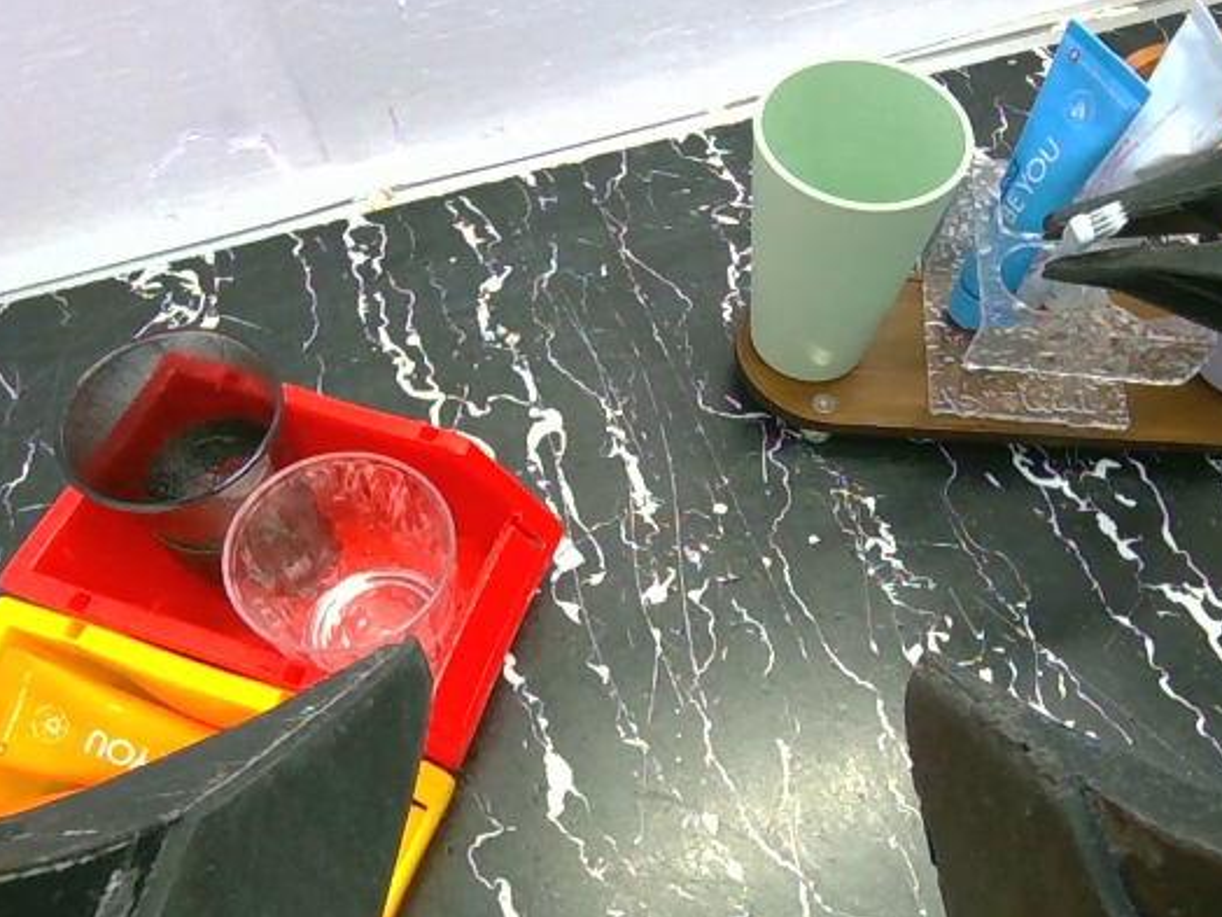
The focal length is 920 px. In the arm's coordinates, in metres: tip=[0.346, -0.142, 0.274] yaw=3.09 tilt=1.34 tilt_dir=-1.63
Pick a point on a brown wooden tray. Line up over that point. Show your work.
Brown wooden tray: at (885, 397)
Spot straight below the gripper: (635, 883)
Offset right in the picture ≈ 0.117 m
Offset up in the picture ≈ 0.228 m
Picture right, in the arm's axes = (cos(yaw), sin(yaw)) = (cos(3.09), sin(3.09)) = (-0.999, 0.052)
Picture up, in the arm's axes = (-sin(yaw), cos(yaw)) = (-0.052, -0.999)
Move = offset right × picture right + offset up × picture up = 0.117 × (-0.999, 0.052) + 0.228 × (-0.052, -0.999) = (-0.129, -0.222) m
Target = tip + move = (0.346, -0.142) + (-0.129, -0.222) = (0.217, -0.364) m
Length of the move = √((-0.129)² + (-0.222)²) = 0.257 m
Already lined up (within 0.02 m)? 0.257 ≥ 0.02, so no
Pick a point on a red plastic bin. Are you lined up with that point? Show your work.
Red plastic bin: at (92, 563)
Spot straight below the gripper: (635, 883)
Offset right in the picture ≈ -0.216 m
Offset up in the picture ≈ 0.104 m
Picture right, in the arm's axes = (cos(yaw), sin(yaw)) = (cos(3.09), sin(3.09)) = (-0.999, 0.052)
Picture up, in the arm's axes = (-sin(yaw), cos(yaw)) = (-0.052, -0.999)
Move = offset right × picture right + offset up × picture up = -0.216 × (-0.999, 0.052) + 0.104 × (-0.052, -0.999) = (0.210, -0.115) m
Target = tip + move = (0.346, -0.142) + (0.210, -0.115) = (0.556, -0.257) m
Length of the move = √(0.210² + (-0.115)²) = 0.239 m
Lined up (within 0.02 m)? 0.239 ≥ 0.02, so no
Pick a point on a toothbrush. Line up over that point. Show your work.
Toothbrush: at (1106, 222)
Spot straight below the gripper: (635, 883)
Offset right in the picture ≈ 0.153 m
Offset up in the picture ≈ 0.195 m
Picture right, in the arm's axes = (cos(yaw), sin(yaw)) = (cos(3.09), sin(3.09)) = (-0.999, 0.052)
Picture up, in the arm's axes = (-sin(yaw), cos(yaw)) = (-0.052, -0.999)
Move = offset right × picture right + offset up × picture up = 0.153 × (-0.999, 0.052) + 0.195 × (-0.052, -0.999) = (-0.163, -0.187) m
Target = tip + move = (0.346, -0.142) + (-0.163, -0.187) = (0.183, -0.329) m
Length of the move = √((-0.163)² + (-0.187)²) = 0.248 m
Already lined up (within 0.02 m)? 0.248 ≥ 0.02, so no
